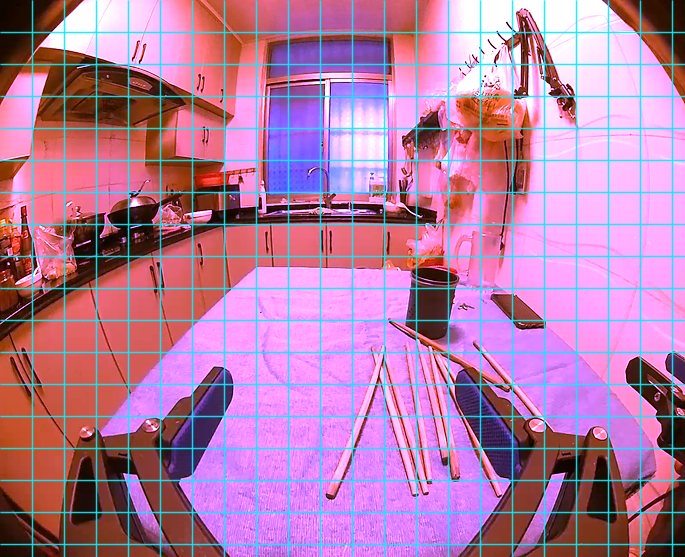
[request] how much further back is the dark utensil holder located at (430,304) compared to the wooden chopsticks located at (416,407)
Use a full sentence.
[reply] From the viewpoint, the dark utensil holder located at (430,304) is farther than the wooden chopsticks located at (416,407) by approximately 123mm.
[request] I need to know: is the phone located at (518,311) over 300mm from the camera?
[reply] yes
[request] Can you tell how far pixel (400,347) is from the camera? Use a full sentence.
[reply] Looking through the camera, pixel (400,347) is about 385mm away.
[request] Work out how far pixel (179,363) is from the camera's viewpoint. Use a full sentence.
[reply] The camera is separated from pixel (179,363) by 314mm.
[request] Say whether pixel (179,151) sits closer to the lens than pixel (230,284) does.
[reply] yes
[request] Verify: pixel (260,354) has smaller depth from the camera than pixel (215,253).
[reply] yes
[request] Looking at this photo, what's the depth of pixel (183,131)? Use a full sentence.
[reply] Along the camera's viewing axis, pixel (183,131) is 1266mm out.
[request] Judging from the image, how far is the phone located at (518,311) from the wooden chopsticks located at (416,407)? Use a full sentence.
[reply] Going straight from the phone located at (518,311) to the wooden chopsticks located at (416,407) covers 388mm.
